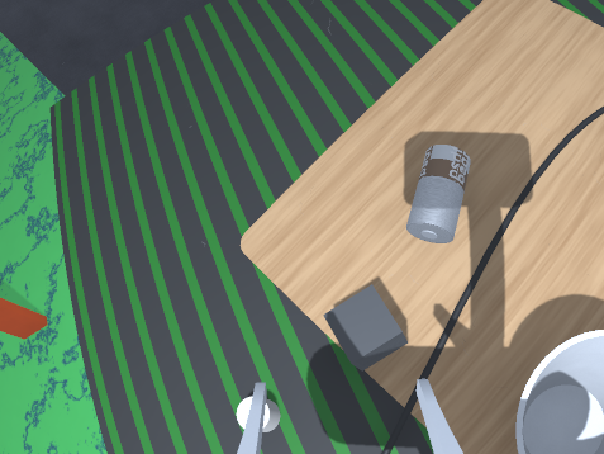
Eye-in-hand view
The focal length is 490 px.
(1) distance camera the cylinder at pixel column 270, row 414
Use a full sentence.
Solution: From the look of it, the cylinder at pixel column 270, row 414 is 0.30 metres from the camera.
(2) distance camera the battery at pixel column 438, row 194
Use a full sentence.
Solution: From the look of it, the battery at pixel column 438, row 194 is 0.31 metres from the camera.
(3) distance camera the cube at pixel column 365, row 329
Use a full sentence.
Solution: From the look of it, the cube at pixel column 365, row 329 is 0.28 metres from the camera.
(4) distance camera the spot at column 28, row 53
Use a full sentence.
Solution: From the look of it, the spot at column 28, row 53 is 0.56 metres from the camera.
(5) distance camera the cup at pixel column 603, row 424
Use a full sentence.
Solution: From the look of it, the cup at pixel column 603, row 424 is 0.24 metres from the camera.
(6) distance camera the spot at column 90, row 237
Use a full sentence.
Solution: From the look of it, the spot at column 90, row 237 is 0.43 metres from the camera.
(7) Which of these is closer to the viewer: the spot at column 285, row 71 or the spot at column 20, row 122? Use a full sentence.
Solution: Comparing the spot at column 285, row 71 and the spot at column 20, row 122, the smaller distance from the camera belongs to the spot at column 285, row 71.
